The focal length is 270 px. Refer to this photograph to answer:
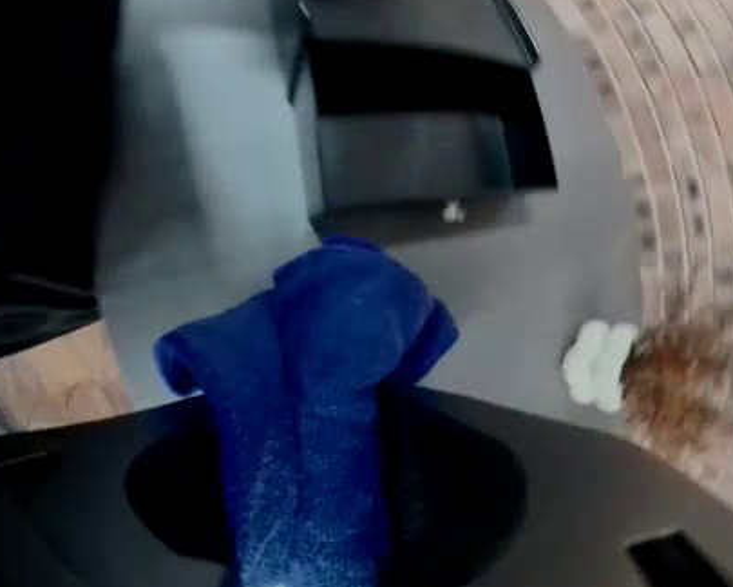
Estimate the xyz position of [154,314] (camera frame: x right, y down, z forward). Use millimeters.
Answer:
(-155, 21, 169)

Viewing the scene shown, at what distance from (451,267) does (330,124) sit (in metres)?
0.173

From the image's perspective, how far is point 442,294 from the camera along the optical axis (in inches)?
10.17

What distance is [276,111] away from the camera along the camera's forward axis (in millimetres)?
186

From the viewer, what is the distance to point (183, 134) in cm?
16.1

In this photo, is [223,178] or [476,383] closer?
[223,178]

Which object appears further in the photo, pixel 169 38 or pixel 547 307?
pixel 547 307

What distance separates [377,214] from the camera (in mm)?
228

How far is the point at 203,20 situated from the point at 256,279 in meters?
0.253

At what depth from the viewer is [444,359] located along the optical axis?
0.866ft

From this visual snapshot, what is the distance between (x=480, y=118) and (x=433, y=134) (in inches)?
3.17

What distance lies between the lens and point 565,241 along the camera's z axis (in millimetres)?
333

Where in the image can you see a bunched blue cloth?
[333,384]

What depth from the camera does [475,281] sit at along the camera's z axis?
0.273 meters

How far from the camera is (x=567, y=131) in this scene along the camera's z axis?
1.103 feet

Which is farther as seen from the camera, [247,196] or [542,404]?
[542,404]

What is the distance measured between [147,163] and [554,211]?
451 millimetres

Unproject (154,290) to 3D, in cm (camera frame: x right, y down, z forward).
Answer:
(-15.5, 0.3, 16.7)
